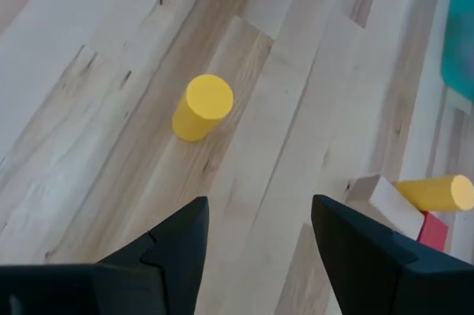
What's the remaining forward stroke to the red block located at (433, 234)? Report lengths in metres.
Roughly 0.120 metres.
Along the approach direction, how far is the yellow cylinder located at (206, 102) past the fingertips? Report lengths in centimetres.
Roughly 7.5 centimetres.
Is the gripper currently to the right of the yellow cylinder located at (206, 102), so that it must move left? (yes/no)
Yes.
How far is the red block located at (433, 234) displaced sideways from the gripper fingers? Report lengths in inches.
Right 6.7 inches.
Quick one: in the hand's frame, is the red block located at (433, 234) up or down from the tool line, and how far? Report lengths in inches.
Down 3.7 inches.
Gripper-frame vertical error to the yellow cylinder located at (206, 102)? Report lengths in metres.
Up 0.029 metres.
